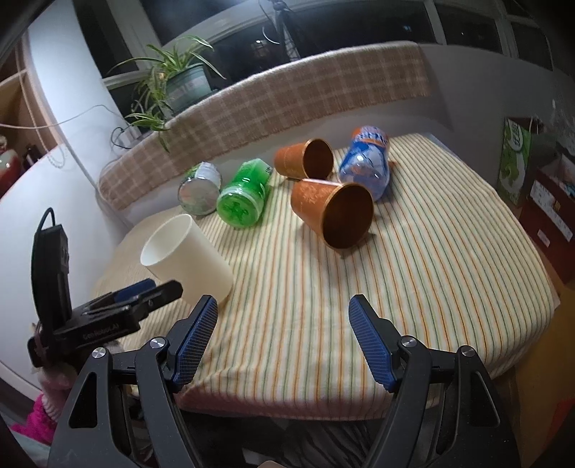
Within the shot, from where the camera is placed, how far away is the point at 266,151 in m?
0.467

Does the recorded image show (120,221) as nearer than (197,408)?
No

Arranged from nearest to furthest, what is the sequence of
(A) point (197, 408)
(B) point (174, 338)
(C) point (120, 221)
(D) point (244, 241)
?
1. (B) point (174, 338)
2. (A) point (197, 408)
3. (D) point (244, 241)
4. (C) point (120, 221)

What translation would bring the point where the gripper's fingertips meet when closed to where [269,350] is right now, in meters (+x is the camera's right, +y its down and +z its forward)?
(-0.014, 0.067, 0.060)

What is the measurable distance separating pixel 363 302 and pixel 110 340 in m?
0.175

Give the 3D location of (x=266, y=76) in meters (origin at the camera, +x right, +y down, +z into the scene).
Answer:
(-0.032, -0.319, 0.349)

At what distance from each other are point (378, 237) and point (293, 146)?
0.203 metres

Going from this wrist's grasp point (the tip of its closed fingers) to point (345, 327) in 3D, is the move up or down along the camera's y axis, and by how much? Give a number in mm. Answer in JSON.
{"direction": "down", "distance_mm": 41}

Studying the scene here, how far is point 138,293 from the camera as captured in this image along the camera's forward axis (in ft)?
0.730

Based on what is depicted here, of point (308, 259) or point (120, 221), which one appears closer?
point (308, 259)

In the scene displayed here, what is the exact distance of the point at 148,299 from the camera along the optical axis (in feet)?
0.520

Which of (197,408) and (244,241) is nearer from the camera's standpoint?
(197,408)

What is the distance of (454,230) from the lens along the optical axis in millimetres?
194

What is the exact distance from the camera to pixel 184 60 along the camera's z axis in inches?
16.39

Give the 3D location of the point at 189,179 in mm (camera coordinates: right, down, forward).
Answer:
(-169, -108, 363)

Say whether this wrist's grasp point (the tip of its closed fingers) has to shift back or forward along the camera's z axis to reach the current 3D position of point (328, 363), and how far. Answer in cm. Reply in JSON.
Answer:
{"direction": "forward", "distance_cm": 3.2}

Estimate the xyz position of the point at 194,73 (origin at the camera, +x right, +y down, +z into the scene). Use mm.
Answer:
(-241, -451, 444)

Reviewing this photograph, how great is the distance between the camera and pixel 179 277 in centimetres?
20.2

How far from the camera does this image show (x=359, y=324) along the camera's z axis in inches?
3.83

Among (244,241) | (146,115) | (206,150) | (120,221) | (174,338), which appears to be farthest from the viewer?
(120,221)

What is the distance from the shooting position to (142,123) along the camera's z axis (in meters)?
0.358

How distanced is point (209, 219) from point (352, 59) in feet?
1.396

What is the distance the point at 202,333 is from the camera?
91 millimetres

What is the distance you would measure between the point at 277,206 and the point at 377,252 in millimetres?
181

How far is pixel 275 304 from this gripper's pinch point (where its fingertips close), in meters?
0.101

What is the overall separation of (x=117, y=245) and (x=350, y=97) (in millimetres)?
790

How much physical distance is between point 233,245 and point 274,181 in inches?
6.26
